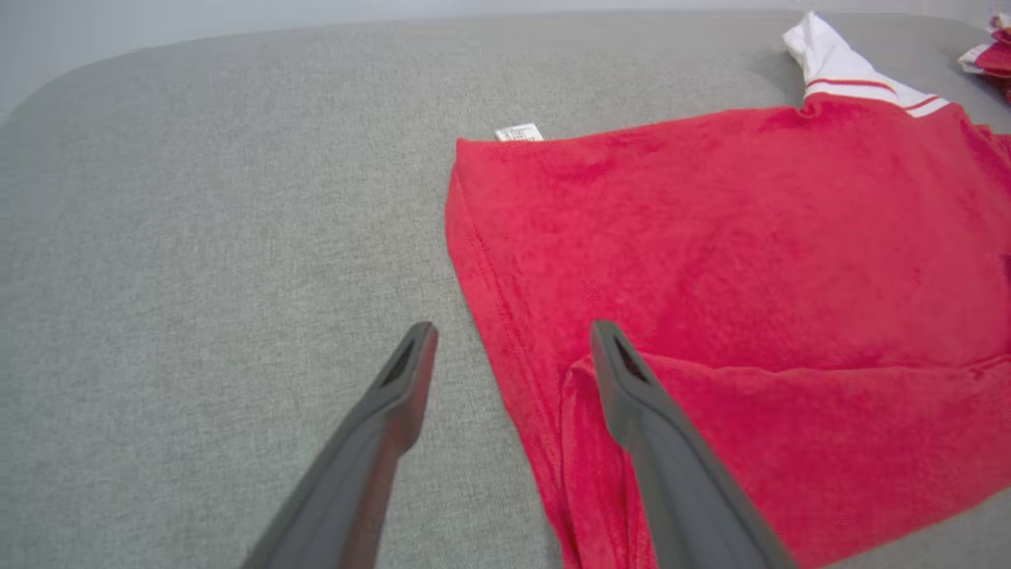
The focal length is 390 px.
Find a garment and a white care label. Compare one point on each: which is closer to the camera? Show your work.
Garment: at (780, 238), depth ≈ 20.4 cm
White care label: at (524, 131), depth ≈ 23.4 cm
Compare the depths: 20.4 < 23.4
Answer: garment
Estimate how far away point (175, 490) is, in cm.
14.4
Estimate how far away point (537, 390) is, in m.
0.160
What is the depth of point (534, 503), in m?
0.148
